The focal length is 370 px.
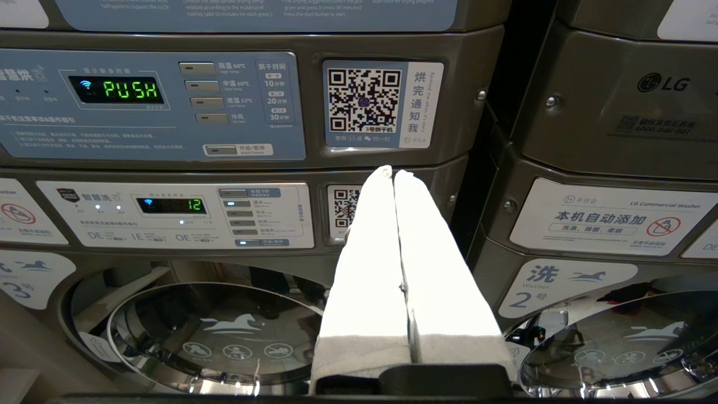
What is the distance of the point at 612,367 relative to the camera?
0.722 m

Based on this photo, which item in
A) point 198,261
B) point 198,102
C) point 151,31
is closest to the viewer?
point 151,31

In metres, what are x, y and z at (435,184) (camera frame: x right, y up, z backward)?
(0.081, 0.023, -0.405)

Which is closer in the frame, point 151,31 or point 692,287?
point 151,31

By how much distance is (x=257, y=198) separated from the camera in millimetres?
391

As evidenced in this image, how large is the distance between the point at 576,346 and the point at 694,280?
0.737 ft

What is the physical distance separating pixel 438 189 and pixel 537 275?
0.692 feet

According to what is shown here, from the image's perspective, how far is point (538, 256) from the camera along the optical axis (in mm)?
475

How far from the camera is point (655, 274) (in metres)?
0.487

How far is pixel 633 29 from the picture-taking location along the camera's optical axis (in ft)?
0.926

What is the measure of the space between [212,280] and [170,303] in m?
0.123

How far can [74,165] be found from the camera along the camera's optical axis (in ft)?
1.187

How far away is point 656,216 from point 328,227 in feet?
1.220

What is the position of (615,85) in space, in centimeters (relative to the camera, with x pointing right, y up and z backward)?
(21.5, 10.1, -31.2)

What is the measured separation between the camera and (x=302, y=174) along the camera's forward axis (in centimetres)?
37.3

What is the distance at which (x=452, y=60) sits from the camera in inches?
11.94

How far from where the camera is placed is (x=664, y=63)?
295 millimetres

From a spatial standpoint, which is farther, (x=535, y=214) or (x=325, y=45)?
(x=535, y=214)

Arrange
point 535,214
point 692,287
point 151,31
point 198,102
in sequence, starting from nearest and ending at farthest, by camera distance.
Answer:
point 151,31 < point 198,102 < point 535,214 < point 692,287

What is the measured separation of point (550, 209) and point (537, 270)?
11.5 centimetres

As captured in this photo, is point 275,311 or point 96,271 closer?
point 96,271

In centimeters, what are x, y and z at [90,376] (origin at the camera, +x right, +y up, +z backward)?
(-59.0, -37.4, -79.4)

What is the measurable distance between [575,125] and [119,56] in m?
0.397
